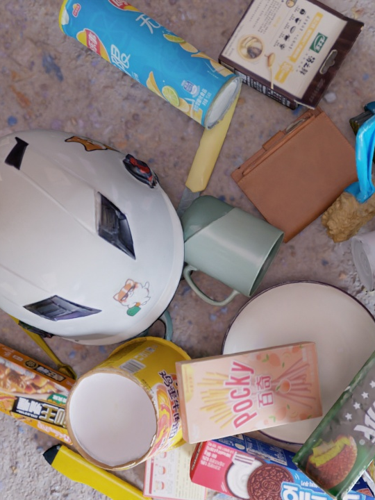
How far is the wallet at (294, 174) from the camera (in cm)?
74.1
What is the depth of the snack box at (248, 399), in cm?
68.7
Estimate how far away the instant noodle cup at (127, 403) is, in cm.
70.4
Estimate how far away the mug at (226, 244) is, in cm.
72.5
